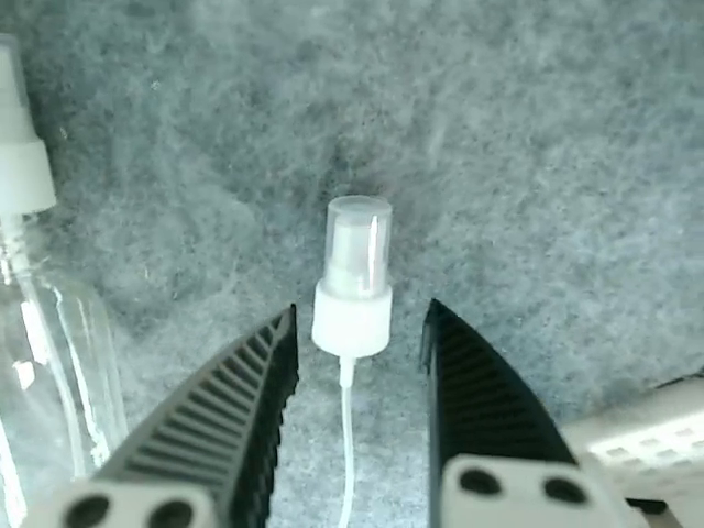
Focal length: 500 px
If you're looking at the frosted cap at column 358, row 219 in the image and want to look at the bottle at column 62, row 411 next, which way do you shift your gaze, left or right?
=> Left
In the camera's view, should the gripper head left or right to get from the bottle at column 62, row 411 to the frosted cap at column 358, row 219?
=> Right
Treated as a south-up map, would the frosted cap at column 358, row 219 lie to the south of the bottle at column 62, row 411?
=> Yes
